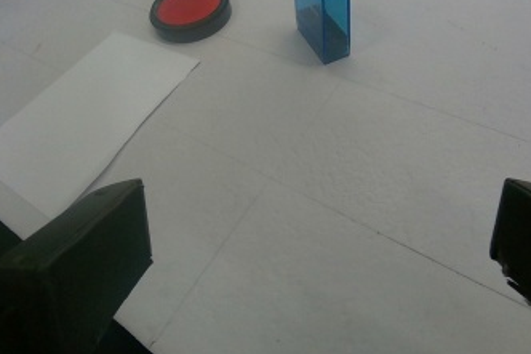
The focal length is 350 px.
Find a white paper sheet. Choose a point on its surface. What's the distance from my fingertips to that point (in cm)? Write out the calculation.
Where the fingertips would meet: pixel (314, 189), depth ≈ 11.2 cm
White paper sheet: pixel (53, 148), depth ≈ 24.5 cm
Ahead = object depth − fingertip depth = 24.5 − 11.2 = 13.3 cm
Right of the fingertips ≈ -17.5 cm
Down from the fingertips ≈ -2.1 cm
Total distance = √(ahead² + right² + down²) = √(13.3² + (-17.5)² + (-2.1)²) = 22.1 cm
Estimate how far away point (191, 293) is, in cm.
17.9
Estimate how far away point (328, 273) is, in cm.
17.5
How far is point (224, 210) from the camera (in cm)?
20.1
